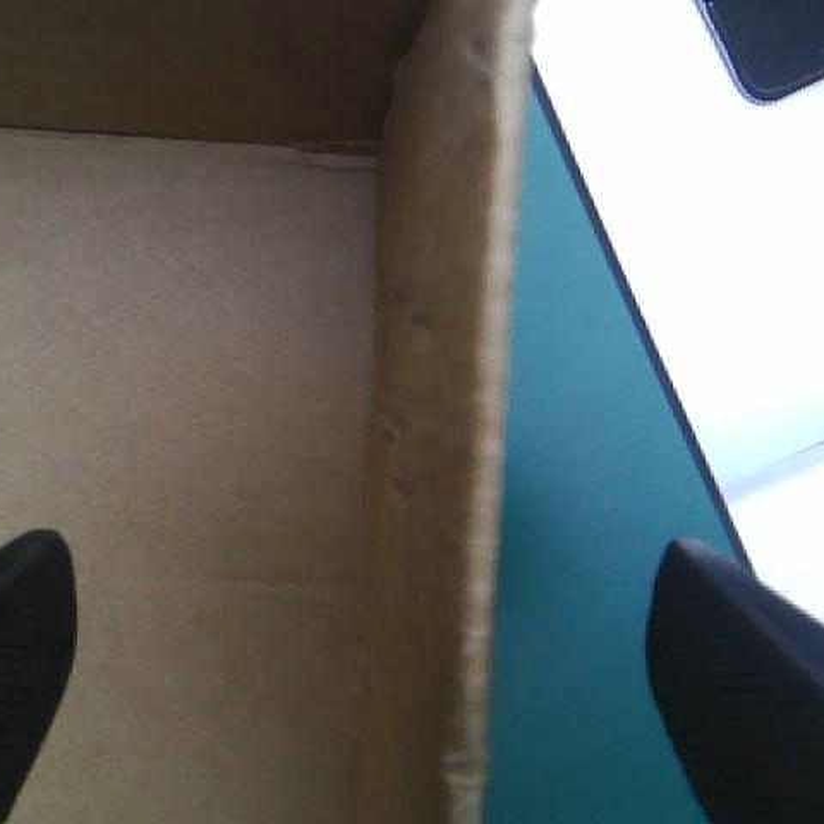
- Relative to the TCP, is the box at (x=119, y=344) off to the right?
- No
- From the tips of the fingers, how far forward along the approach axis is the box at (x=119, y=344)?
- 77 mm forward.
